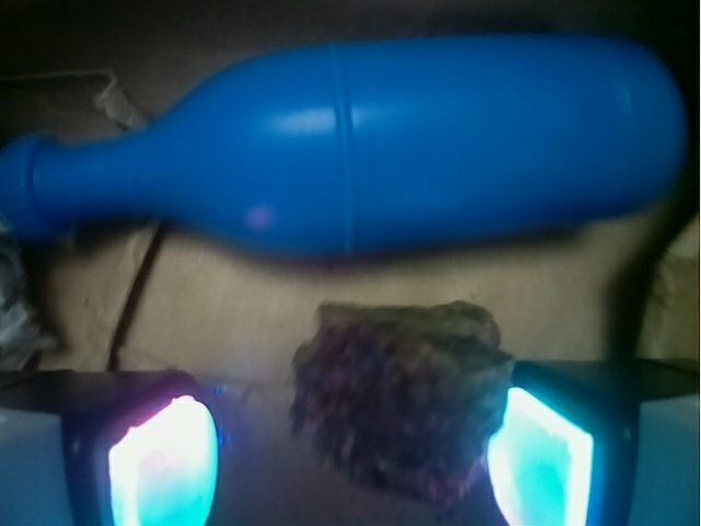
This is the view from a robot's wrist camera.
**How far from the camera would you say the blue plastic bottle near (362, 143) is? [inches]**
2.0 inches.

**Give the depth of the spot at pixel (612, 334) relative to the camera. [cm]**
7.8 centimeters.

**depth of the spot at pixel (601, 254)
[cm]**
8.0 centimeters.

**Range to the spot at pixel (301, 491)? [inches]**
2.8 inches.

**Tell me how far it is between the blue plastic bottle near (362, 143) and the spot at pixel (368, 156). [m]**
0.002 meters.

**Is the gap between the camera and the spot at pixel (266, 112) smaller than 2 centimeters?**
No.

